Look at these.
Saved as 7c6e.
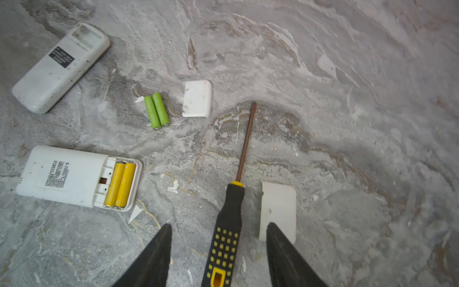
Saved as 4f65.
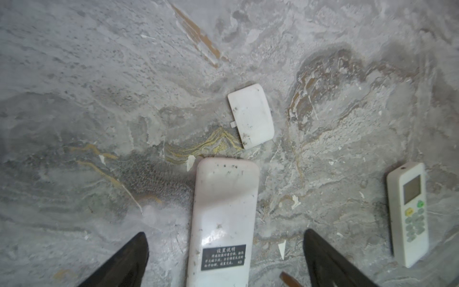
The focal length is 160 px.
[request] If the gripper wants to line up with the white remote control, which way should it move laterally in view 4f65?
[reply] Right
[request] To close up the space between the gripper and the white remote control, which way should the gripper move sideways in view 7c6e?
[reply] Left
